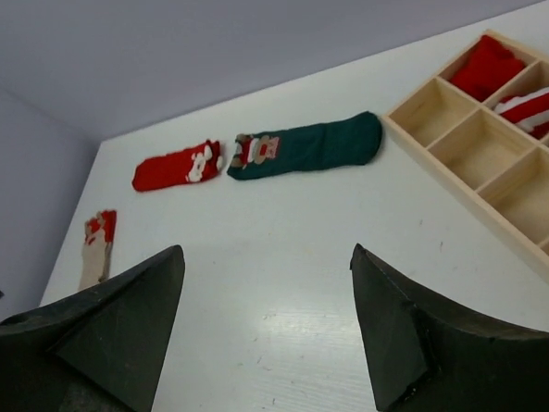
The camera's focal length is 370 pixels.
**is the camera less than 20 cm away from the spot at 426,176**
no

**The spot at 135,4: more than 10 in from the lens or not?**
yes

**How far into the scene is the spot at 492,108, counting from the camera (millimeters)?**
approx. 392 mm

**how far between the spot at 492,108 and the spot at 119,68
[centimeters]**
approx. 65.0 cm

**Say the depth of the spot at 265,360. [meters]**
approx. 0.465 m

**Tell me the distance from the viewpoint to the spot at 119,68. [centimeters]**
approx. 71.3 cm

